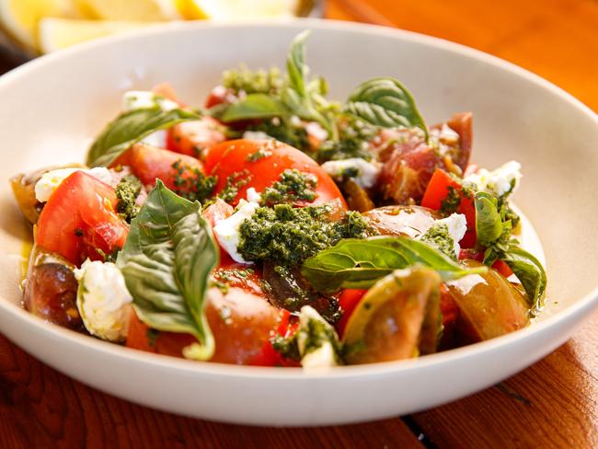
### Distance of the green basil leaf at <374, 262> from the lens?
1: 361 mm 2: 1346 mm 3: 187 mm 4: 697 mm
1

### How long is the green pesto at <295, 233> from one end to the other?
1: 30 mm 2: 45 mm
2

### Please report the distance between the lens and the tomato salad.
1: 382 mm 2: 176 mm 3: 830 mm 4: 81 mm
1

